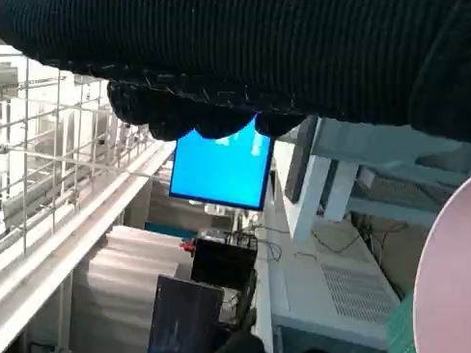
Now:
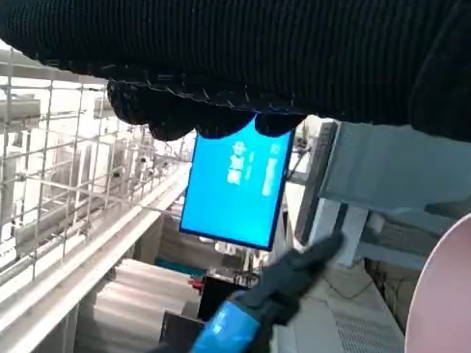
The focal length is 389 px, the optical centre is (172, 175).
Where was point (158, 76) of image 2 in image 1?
on the gripper
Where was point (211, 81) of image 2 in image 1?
on the gripper
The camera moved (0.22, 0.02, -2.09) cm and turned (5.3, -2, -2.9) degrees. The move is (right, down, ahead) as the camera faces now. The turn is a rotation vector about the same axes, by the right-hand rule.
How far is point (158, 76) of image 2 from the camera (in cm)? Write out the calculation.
Match in image 1: it moves with the camera, so can't triangulate
Depth ≈ 7.3 cm
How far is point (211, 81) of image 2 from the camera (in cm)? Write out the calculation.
Match in image 1: it moves with the camera, so can't triangulate
Depth ≈ 7.1 cm
